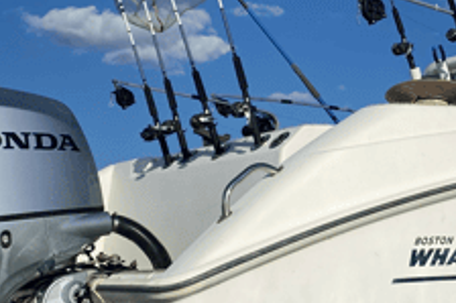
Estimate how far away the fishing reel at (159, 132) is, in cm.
519.5
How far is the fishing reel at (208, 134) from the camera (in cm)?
482.0
